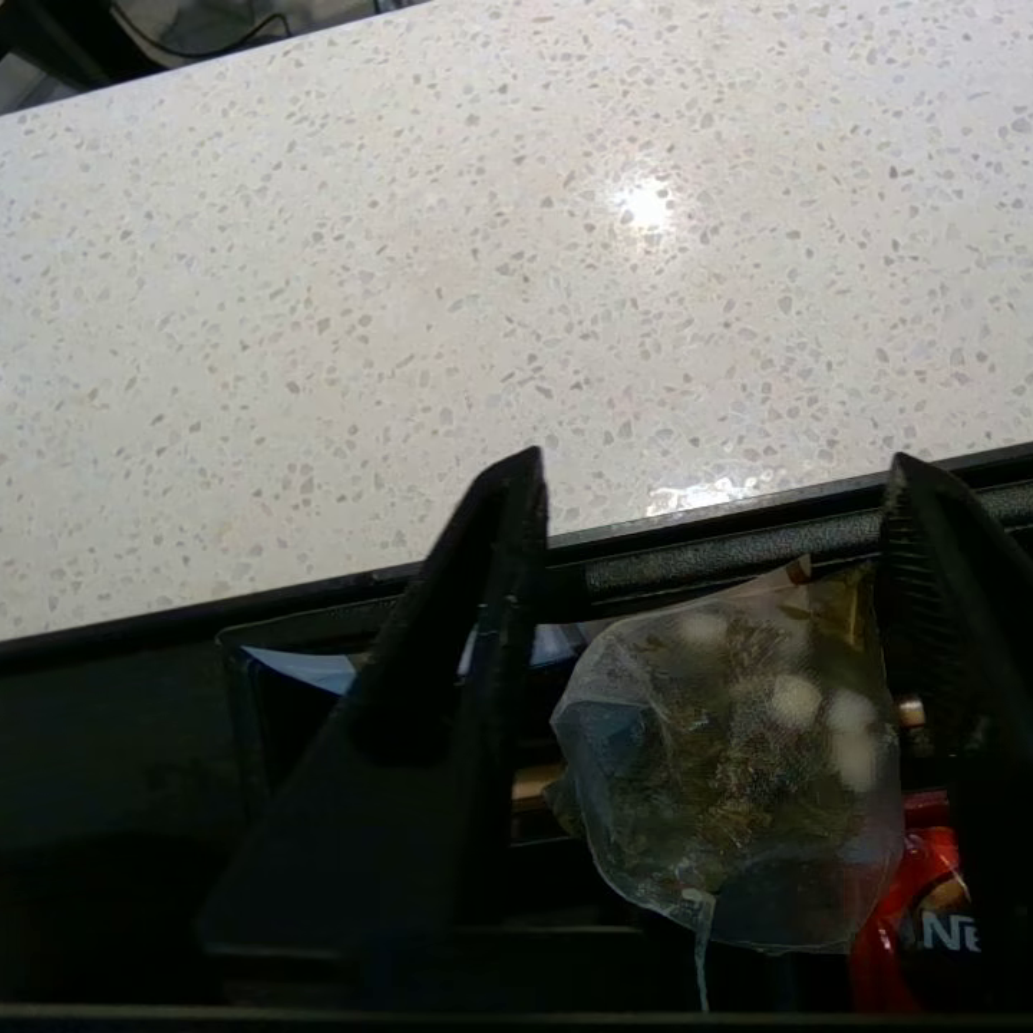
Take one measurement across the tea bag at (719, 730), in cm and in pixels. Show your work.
Physical span ≈ 4.6 cm
Edges: (703, 597), (745, 947)
Span in the image = sqrt((745 - 703)^2 + (947 - 597)^2) = 353 px
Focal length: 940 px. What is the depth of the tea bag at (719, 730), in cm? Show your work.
Depth = focal length * physical span / span in the image = 940 * 4.6 / 353 = 12.2 cm
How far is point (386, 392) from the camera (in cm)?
26.8
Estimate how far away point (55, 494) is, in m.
0.274
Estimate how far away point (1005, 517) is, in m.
0.135
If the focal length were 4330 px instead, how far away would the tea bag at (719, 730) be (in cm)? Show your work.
Depth = focal length * physical span / span in the image = 4330 * 4.6 / 353 = 56.4 cm
